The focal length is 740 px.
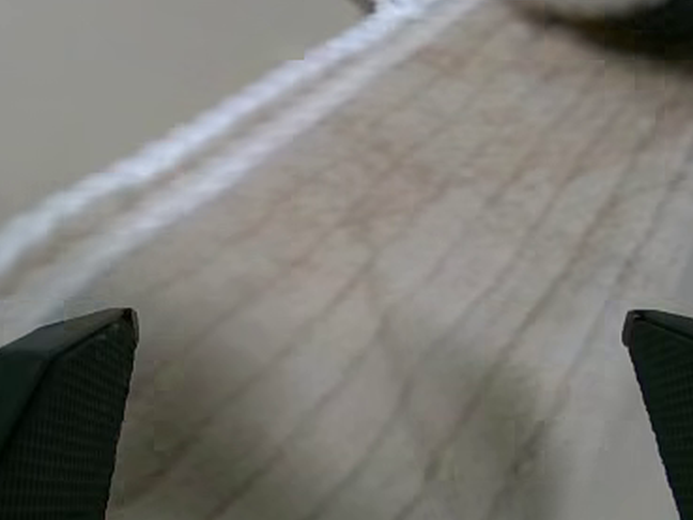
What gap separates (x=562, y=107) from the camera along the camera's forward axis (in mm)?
214

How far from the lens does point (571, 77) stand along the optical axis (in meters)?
0.225

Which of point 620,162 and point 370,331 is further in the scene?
point 620,162

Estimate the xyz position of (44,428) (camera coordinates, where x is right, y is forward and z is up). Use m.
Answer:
(-0.029, 0.070, -0.016)

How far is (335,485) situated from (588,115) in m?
0.141

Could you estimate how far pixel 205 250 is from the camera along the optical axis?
151mm

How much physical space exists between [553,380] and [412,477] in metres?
0.038

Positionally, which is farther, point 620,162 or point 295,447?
point 620,162

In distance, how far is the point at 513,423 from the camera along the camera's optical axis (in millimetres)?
137

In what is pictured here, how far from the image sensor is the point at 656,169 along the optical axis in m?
0.203

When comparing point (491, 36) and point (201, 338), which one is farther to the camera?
point (491, 36)

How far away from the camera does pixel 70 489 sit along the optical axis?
0.076 m

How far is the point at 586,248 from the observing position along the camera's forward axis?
0.176 metres

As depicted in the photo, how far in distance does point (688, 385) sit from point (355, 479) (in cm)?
5.4

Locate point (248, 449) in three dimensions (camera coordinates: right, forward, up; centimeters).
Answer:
(-1.6, 12.1, -3.1)

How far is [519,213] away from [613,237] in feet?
0.077

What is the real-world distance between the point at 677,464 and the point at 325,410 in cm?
5.8

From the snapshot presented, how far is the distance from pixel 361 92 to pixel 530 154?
0.048 meters

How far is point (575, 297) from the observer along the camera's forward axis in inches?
6.43

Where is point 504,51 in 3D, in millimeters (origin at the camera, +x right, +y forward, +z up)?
(48, 228, 63)

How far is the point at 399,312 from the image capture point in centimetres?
15.0
